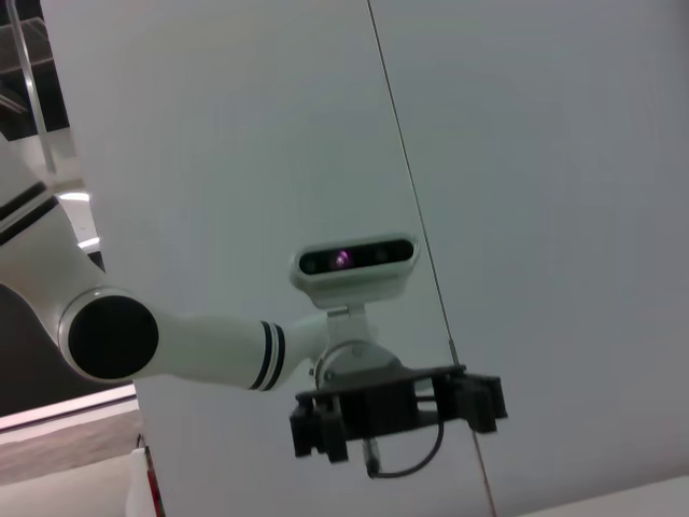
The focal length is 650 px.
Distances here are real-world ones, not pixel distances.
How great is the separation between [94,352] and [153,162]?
369mm

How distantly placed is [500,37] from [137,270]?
19.91 inches

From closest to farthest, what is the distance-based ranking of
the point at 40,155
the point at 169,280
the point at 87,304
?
the point at 87,304
the point at 169,280
the point at 40,155

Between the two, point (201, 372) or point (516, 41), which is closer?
point (201, 372)

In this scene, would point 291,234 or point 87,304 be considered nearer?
point 87,304

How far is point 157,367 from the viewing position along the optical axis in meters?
0.472

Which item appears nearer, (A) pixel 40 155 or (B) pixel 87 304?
(B) pixel 87 304

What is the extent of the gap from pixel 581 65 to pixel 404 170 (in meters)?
0.244

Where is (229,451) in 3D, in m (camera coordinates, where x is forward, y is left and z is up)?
(0.767, 0.142, -0.224)

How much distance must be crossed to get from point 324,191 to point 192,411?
0.992 ft

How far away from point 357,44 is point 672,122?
382mm

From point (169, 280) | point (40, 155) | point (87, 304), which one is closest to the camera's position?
point (87, 304)

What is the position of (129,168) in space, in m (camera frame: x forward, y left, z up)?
(0.767, 0.259, 0.108)

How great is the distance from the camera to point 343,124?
76.9 cm

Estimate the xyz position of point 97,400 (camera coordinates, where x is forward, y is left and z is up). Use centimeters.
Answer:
(562.8, 217.5, -119.5)

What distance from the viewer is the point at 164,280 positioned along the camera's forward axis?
0.764 meters

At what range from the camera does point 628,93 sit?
2.553 feet

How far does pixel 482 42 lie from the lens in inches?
30.38

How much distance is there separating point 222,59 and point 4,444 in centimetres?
552.3

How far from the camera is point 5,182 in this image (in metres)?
0.440

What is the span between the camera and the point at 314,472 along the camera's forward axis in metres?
0.765

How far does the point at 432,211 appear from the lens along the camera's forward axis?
2.527 ft

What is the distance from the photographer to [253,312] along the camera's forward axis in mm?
766
